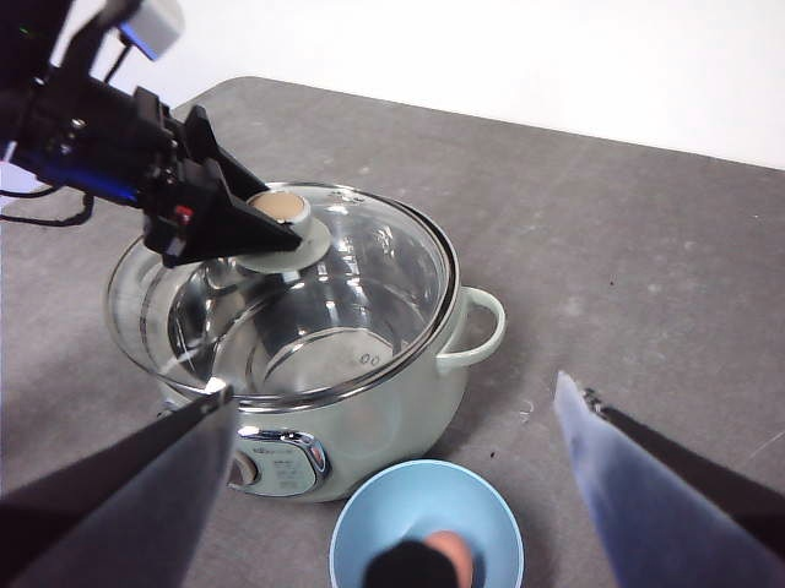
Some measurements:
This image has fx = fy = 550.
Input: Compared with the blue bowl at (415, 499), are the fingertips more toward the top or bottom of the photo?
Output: The fingertips are closer to the top edge than the blue bowl at (415, 499).
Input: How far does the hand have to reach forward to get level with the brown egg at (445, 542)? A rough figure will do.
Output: Close to 16cm.
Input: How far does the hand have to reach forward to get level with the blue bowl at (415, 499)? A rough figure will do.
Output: Close to 20cm.
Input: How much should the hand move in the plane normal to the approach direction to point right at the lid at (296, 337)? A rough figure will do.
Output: Move 10cm to the left and 15cm down.
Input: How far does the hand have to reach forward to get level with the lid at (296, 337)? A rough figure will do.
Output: Close to 34cm.
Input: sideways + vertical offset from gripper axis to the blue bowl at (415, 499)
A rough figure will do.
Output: You'd move 1cm to the right and 21cm down.
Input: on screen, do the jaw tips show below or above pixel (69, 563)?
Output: The jaw tips appear above pixel (69, 563) in the picture.
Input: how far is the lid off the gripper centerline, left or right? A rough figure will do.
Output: It's 10cm to the left.
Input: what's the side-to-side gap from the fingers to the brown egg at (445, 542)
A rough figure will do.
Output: 3cm to the right, approximately.
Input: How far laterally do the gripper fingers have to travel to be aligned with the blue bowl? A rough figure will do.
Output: Best guess: 1cm to the right.
